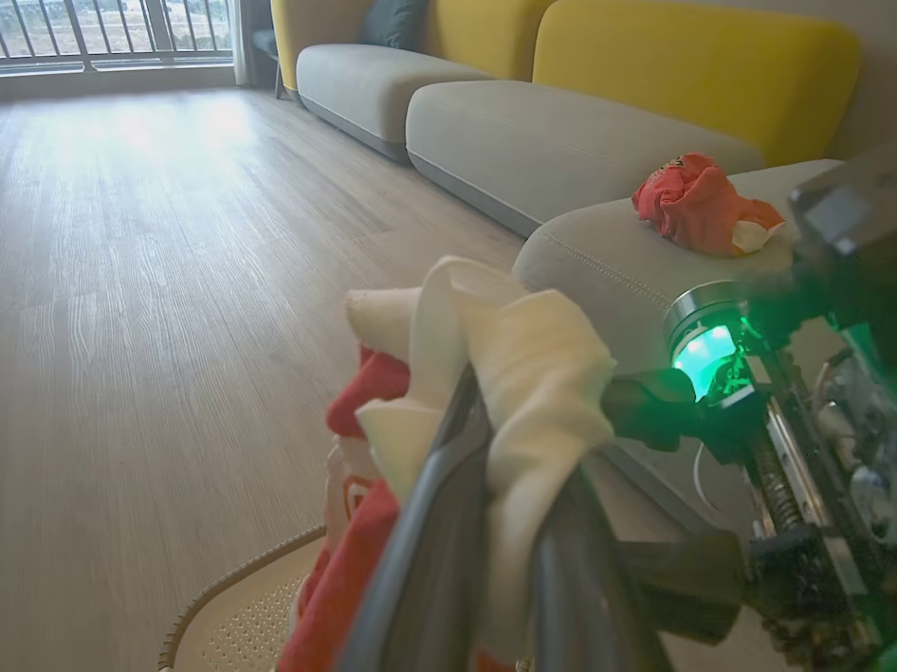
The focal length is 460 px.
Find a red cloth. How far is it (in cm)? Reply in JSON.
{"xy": [690, 201], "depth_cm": 57.3}
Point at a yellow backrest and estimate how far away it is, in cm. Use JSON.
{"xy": [741, 71], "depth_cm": 137.2}
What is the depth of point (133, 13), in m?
2.900
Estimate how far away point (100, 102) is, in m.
2.509
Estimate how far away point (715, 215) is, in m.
0.590
